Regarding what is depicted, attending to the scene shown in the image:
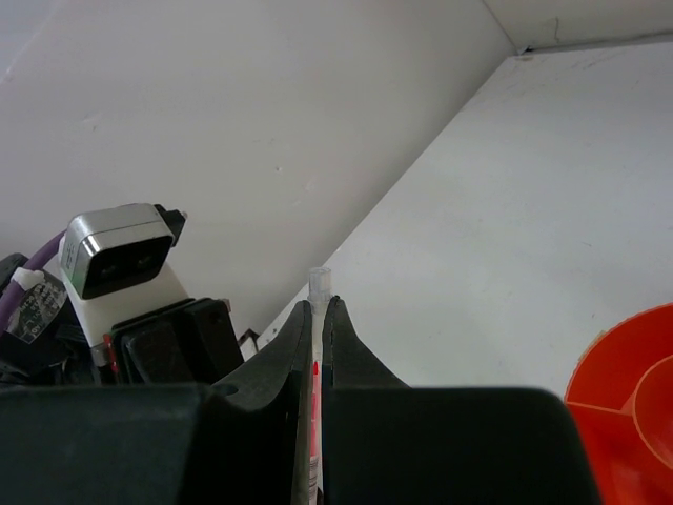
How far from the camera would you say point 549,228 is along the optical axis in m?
0.451

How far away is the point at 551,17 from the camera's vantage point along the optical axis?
0.627 metres

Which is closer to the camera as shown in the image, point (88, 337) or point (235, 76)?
point (88, 337)

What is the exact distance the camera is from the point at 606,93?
50.9cm

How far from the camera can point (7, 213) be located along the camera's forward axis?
634 millimetres

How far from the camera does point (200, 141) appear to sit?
2.203 feet

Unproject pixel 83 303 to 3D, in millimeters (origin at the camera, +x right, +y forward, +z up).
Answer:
(-123, 199, -23)

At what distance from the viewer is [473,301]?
46.6cm

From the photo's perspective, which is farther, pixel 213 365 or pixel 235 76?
pixel 235 76

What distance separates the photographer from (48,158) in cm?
62.3

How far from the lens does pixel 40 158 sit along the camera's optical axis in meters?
0.620

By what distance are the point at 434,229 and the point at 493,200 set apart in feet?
0.295

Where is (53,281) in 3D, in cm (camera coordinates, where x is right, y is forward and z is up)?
(-16.9, 24.4, -1.5)

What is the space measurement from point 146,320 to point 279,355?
0.143 m

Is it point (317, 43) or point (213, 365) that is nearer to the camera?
point (213, 365)

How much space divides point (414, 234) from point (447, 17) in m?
0.388

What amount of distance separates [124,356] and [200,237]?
1.828ft
